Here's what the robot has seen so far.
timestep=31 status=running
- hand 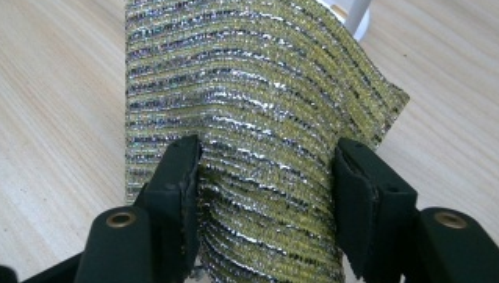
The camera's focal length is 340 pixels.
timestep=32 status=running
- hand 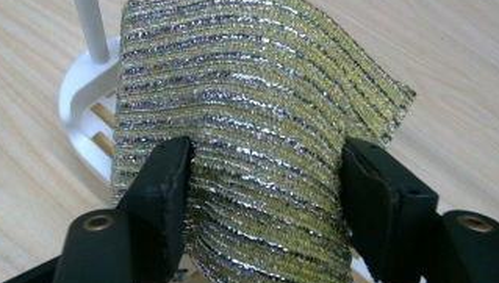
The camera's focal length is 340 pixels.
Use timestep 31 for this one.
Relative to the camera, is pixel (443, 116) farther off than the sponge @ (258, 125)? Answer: Yes.
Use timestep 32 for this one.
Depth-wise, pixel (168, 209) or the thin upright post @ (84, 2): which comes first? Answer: Pixel (168, 209), by the look of it.
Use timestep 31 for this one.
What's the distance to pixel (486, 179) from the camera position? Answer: The camera is 18.9 cm from pixel (486, 179).
